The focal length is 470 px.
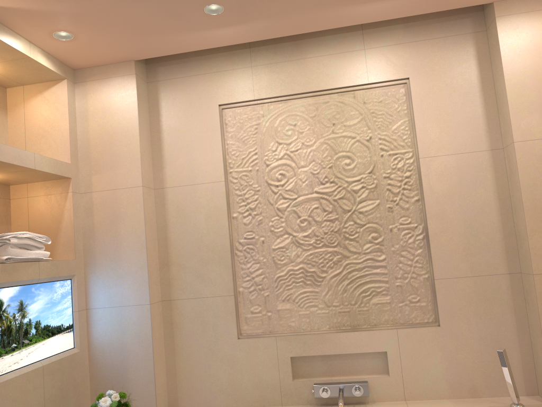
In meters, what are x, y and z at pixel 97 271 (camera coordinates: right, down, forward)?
(-0.95, 0.37, 2.58)

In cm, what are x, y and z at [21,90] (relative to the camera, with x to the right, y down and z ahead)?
(-141, -64, 266)

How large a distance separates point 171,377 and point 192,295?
1.53ft

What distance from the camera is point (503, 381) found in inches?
92.1

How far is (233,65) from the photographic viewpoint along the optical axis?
2.71 metres

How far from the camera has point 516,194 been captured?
2324 millimetres

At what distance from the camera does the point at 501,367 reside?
2.35 meters

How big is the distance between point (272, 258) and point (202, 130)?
0.84 m

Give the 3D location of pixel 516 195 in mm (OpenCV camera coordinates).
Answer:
(1216, -38, 2326)

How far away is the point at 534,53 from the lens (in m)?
2.30

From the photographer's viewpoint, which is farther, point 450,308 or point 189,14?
point 450,308

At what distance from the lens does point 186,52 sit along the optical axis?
2764mm

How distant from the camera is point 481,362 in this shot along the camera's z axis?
2361 millimetres

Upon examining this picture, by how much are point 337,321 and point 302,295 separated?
232 millimetres

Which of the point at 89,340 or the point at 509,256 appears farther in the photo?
the point at 89,340

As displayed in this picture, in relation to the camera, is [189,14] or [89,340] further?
[89,340]

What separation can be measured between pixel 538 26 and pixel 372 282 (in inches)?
59.9

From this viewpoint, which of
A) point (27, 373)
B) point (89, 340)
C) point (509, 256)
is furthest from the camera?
point (89, 340)

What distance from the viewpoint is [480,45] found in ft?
8.19

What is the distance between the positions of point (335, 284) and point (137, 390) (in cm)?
119

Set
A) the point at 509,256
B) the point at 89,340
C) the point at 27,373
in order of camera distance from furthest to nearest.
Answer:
the point at 89,340 → the point at 509,256 → the point at 27,373

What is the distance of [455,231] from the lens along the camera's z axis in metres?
2.43

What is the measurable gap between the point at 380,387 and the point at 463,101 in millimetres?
1558
